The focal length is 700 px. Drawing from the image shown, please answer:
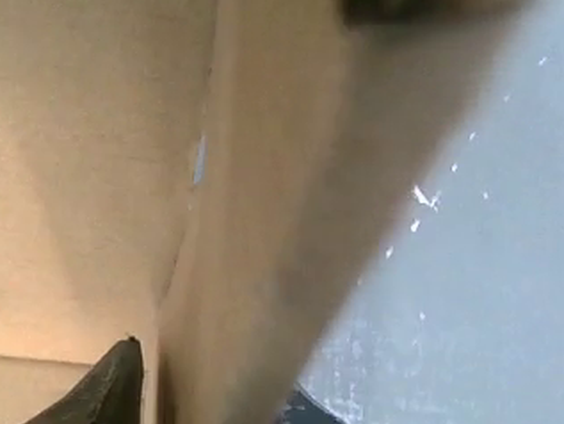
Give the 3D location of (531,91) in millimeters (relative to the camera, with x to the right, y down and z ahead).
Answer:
(79, -38, 235)

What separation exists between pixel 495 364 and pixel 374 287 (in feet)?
0.15

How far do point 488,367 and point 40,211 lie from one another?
14.8 cm

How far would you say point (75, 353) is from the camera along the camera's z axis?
0.590ft

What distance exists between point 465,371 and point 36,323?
5.06 inches

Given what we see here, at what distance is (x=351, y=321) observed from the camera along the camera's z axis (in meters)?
0.21

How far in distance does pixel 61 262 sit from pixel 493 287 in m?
0.14

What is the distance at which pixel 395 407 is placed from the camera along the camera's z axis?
210 millimetres

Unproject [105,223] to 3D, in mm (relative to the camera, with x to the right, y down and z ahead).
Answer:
(-35, 2, 136)

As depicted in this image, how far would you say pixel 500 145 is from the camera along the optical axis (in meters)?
0.23

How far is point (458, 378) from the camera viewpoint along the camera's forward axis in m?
0.22

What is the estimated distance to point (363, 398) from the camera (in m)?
0.21

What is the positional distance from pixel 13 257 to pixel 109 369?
0.04 m

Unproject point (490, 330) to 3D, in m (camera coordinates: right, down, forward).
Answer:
(0.064, 0.037, 0.220)

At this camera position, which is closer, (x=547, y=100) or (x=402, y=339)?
(x=402, y=339)

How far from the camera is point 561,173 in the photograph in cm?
23.3

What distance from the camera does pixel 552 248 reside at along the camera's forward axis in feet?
0.75

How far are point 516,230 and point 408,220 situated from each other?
3.6 cm

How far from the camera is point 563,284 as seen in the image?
22.8 cm
